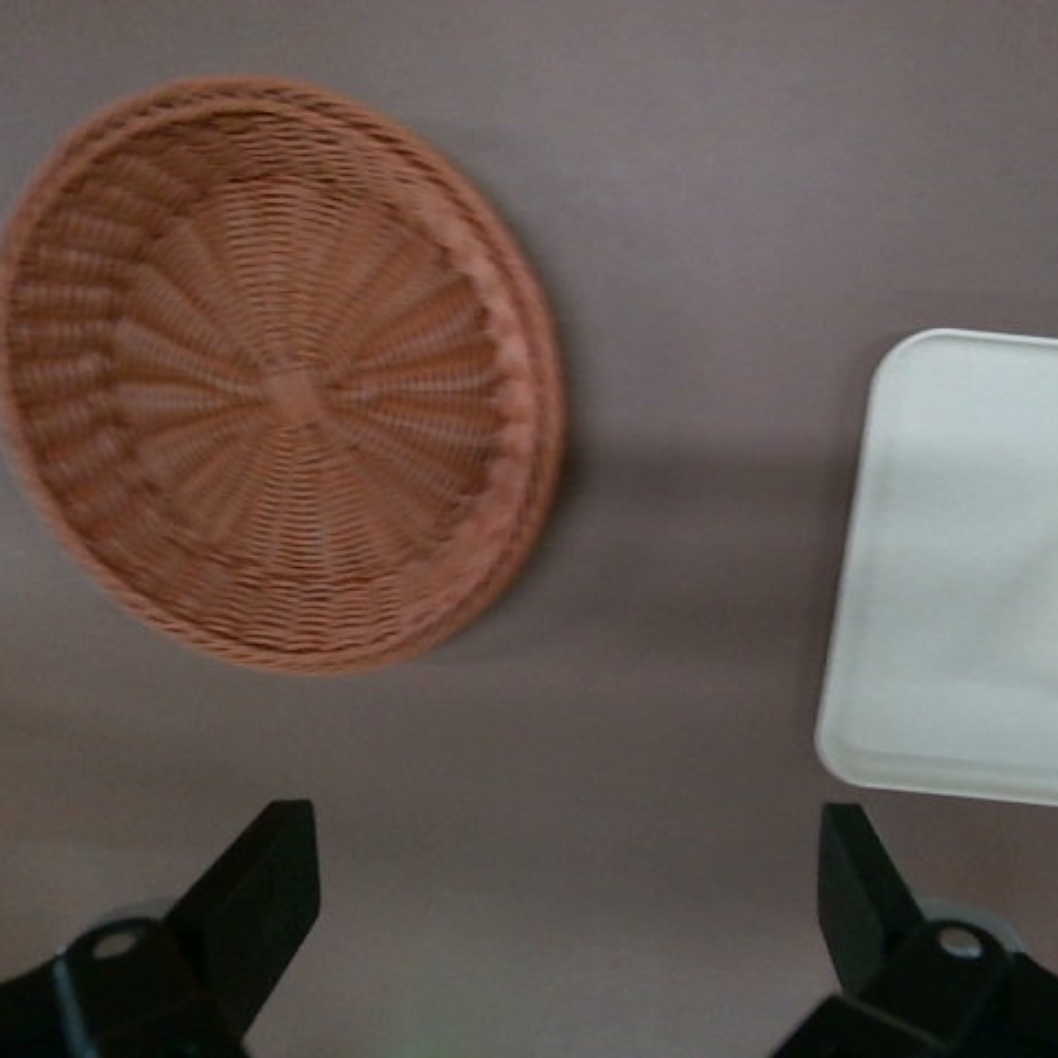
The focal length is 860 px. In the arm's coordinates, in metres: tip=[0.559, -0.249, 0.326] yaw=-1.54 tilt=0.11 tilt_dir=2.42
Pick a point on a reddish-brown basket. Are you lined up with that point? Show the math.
Reddish-brown basket: at (276, 384)
Where the gripper would land: (656, 492)
Offset right in the picture ~ -0.204 m
Offset up in the picture ~ 0.062 m
Picture right, in the arm's axes = (cos(yaw), sin(yaw)) = (cos(-1.54), sin(-1.54)) = (0.031, -1.000)
Picture up, in the arm's axes = (-sin(yaw), cos(yaw)) = (1.000, 0.031)
Move = offset right * picture right + offset up * picture up = -0.204 * (0.031, -1.000) + 0.062 * (1.000, 0.031) = (0.056, 0.206) m
Target = tip + move = (0.559, -0.249) + (0.056, 0.206) = (0.615, -0.043) m
Distance to move = sqrt(0.056**2 + 0.206**2) = 0.213 m
Lined up (within 0.02 m)? 0.213 >= 0.02, so no
